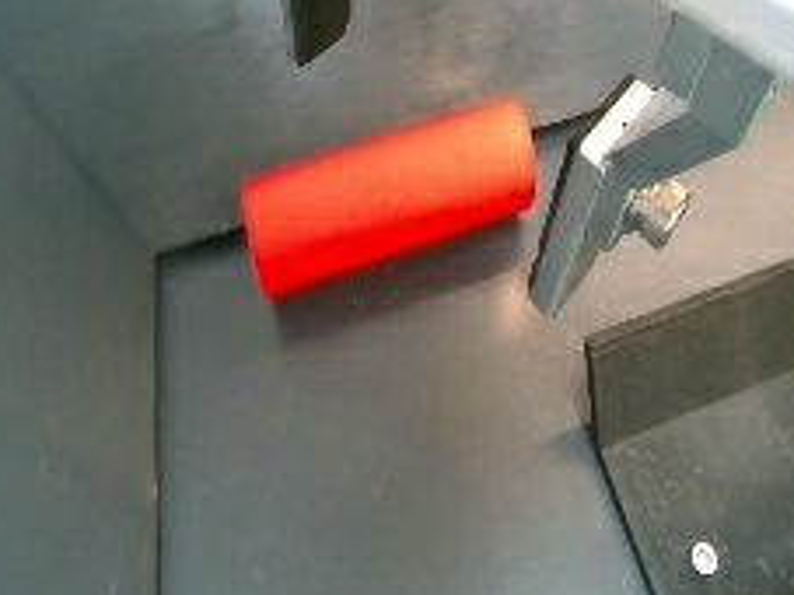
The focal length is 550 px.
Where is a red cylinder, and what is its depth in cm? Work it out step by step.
Location: (393, 194)
Opposite edges: (251, 242), (534, 151)
Size in the image = √((534 − 251)² + (242 − 151)²) = 297 px
True size ≈ 14.8 cm
Distance = focal length × true size ÷ size in the image = 550 × 14.8 ÷ 297 = 27.4 cm
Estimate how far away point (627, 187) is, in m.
0.11
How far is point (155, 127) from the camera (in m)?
0.30
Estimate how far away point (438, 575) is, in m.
0.24
